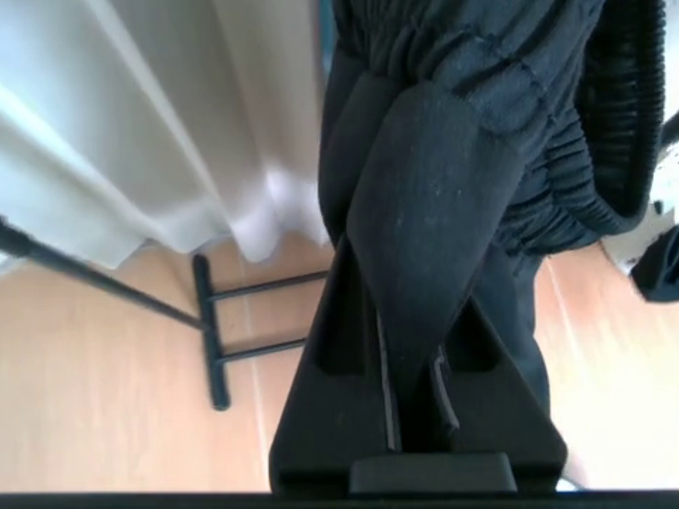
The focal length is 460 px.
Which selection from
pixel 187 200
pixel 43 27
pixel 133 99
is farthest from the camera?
pixel 187 200

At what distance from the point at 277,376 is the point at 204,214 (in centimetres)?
46.2

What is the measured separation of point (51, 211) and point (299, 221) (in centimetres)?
55.1

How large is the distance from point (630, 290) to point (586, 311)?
0.484 ft

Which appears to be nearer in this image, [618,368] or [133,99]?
[133,99]

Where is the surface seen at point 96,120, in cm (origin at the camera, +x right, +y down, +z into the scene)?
(-33.8, -18.7, 65.1)

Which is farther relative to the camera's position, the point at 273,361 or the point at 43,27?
the point at 273,361

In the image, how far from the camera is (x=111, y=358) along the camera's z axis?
1.249 meters

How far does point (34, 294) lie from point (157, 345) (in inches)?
15.25

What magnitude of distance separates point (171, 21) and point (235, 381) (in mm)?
934

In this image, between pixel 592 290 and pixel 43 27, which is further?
pixel 592 290

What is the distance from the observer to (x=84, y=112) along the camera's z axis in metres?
0.624

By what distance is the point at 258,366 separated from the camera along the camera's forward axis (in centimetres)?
122.9

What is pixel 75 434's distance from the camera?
1.199 m

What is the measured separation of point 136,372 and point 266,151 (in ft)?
2.435

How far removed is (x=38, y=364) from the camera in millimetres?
1252

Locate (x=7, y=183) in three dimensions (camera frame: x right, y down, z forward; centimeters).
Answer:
(-56.7, -12.2, 80.1)

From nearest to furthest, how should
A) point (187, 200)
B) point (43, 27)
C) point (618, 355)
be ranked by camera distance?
point (43, 27) < point (187, 200) < point (618, 355)

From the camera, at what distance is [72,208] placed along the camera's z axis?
95.7 cm

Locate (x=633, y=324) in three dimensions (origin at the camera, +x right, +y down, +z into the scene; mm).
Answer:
(806, 193, 1231)

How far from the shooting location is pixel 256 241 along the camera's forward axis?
1.163m

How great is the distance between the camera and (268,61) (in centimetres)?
58.7

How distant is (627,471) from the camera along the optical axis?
1.129m
